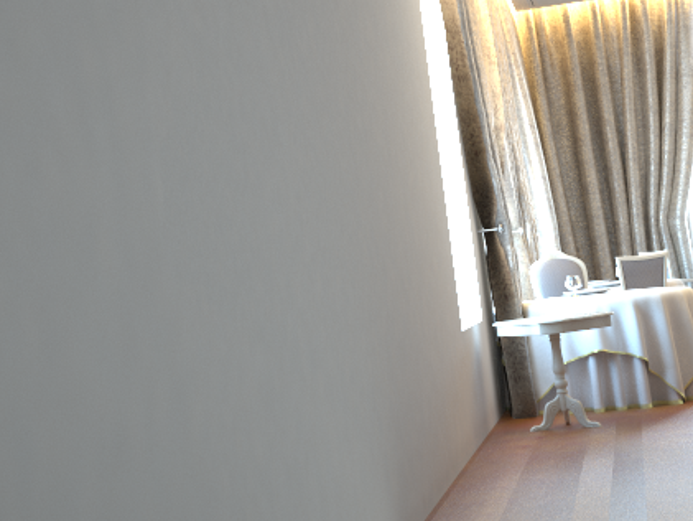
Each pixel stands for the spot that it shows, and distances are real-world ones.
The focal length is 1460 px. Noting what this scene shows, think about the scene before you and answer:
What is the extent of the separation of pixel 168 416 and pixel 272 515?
98 cm

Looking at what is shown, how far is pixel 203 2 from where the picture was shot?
14.3 ft

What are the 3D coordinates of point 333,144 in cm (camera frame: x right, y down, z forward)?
(-6, -49, 616)

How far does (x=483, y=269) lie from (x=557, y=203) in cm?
577

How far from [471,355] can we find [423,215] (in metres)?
1.80

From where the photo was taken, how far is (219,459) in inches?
157

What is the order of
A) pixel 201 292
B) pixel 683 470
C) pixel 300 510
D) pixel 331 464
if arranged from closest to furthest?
pixel 201 292 → pixel 300 510 → pixel 331 464 → pixel 683 470

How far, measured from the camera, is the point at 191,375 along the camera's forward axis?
3.82 meters

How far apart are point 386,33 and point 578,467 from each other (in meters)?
2.69

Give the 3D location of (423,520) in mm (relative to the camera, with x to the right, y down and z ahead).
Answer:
(362, 1248, 7307)

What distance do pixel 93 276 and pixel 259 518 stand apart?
54.1 inches

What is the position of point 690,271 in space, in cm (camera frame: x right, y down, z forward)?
(381, 9, 1700)

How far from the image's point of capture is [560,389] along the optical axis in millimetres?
10564

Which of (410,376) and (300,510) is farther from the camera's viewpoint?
(410,376)

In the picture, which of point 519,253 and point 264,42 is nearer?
point 264,42

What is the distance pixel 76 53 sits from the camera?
127 inches

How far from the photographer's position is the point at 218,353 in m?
4.09

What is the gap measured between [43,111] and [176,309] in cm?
90

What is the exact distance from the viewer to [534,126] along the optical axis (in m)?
15.9

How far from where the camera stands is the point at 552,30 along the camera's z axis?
1759cm

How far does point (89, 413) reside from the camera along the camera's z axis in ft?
10.1

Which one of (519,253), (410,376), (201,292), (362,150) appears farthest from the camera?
(519,253)
